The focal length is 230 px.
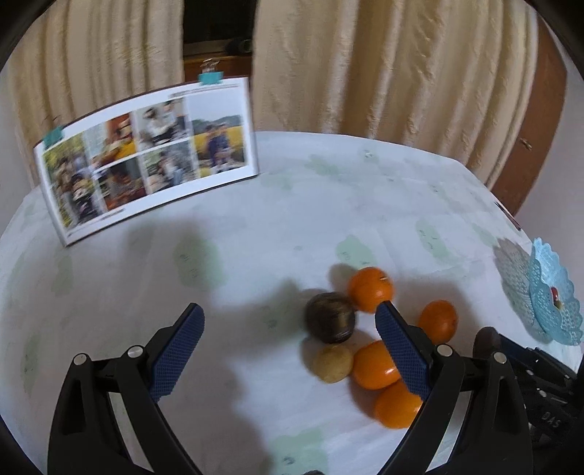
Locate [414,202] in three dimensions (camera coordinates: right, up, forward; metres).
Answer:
(0.193, 0.059, 0.304)

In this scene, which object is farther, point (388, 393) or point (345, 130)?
point (345, 130)

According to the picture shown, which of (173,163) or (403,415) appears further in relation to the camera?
(173,163)

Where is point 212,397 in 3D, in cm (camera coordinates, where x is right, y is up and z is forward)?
(-5.4, -10.9, 12.2)

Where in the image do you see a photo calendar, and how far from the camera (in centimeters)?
(146, 157), 21.2 centimeters

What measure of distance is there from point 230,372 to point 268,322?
0.050 m

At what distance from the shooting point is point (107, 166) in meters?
0.187

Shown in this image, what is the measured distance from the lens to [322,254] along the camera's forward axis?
0.725ft

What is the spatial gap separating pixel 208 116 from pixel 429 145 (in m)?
0.839

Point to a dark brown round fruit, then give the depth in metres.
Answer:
(330,317), 0.152 metres

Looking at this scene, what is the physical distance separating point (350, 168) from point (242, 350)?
1.019ft

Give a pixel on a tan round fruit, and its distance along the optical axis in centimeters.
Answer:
[333,363], 13.1 centimeters

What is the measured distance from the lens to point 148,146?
0.682 ft

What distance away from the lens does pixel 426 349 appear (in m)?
0.067

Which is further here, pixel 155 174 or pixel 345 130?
pixel 345 130

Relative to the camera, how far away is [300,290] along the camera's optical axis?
7.51 inches

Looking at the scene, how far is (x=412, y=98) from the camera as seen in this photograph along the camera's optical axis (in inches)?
20.08

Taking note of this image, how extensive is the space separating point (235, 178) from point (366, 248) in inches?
7.46

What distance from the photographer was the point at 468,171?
0.467 metres

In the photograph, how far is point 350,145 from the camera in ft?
1.271
